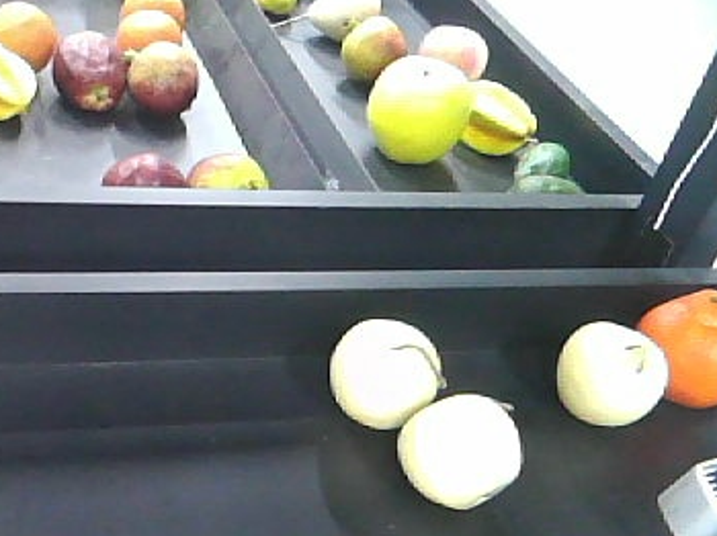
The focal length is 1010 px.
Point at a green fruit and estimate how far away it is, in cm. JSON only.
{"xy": [537, 158], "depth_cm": 108.1}
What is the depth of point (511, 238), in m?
0.968
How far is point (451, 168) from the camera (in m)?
1.120
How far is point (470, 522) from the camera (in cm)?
73.3
